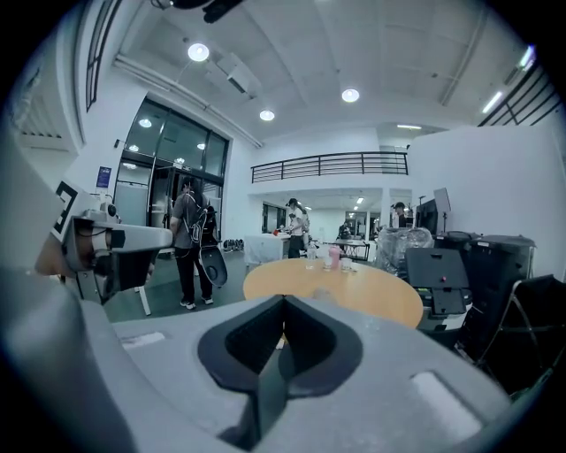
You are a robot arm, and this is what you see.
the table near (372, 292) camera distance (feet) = 1.9
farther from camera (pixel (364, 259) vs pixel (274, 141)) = pixel (274, 141)
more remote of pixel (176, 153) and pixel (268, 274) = pixel (176, 153)
